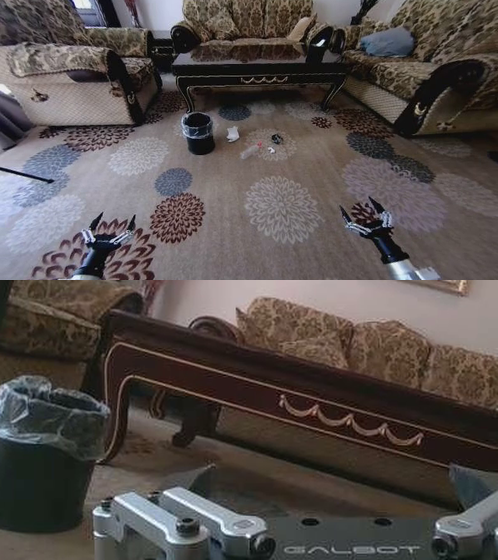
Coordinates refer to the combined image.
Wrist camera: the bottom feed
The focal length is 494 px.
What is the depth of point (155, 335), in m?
1.594
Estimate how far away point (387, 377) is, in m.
3.115
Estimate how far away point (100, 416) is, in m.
1.051
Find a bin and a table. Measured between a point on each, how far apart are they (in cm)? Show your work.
Bin: pixel (37, 453), depth ~ 96.5 cm
Table: pixel (342, 410), depth ~ 151.1 cm
Offset in the image plane ~ 63.8 cm
Depth offset = 151.1 - 96.5 = 54.6 cm
Distance = sqrt(offset in the image plane**2 + depth offset**2) = sqrt(63.8**2 + 54.6**2) = 84.0 cm
